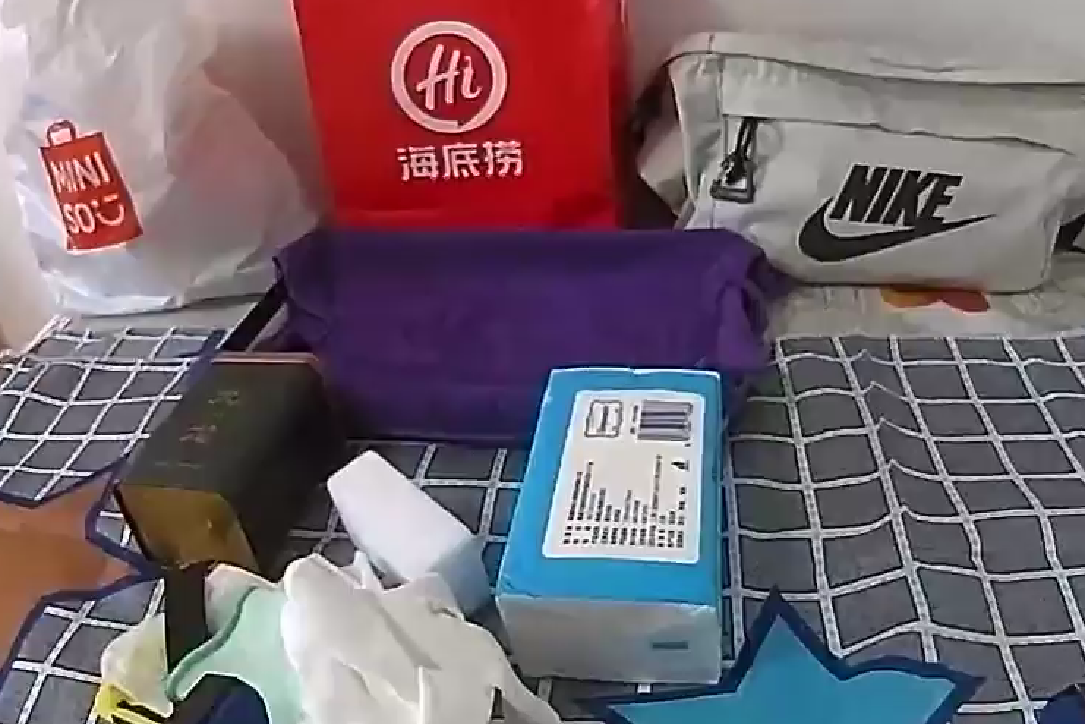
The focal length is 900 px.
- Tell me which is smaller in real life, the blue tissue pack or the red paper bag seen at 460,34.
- The blue tissue pack.
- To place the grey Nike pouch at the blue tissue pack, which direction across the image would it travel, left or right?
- Left.
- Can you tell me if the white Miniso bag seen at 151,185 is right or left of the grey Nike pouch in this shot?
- Left.
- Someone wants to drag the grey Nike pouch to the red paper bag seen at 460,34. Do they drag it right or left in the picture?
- Left.
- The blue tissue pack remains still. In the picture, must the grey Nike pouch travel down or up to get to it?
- Down.
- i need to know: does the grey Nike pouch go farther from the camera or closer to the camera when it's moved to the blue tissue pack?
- Closer.
